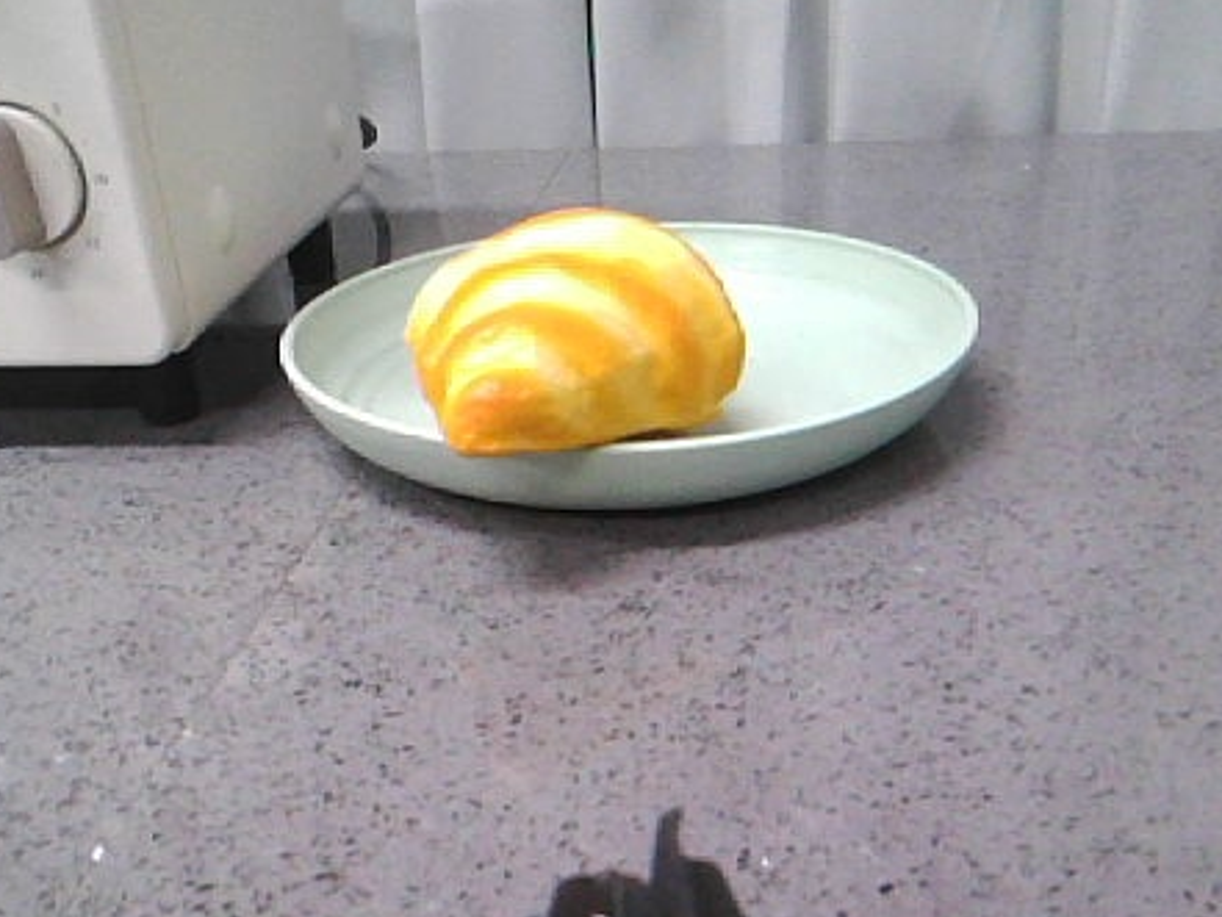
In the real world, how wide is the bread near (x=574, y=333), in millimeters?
78 millimeters.
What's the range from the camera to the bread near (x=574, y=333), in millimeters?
298 millimeters.
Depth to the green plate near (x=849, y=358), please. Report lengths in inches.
16.1 inches.
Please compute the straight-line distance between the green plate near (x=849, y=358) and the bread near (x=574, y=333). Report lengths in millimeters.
136 millimeters.
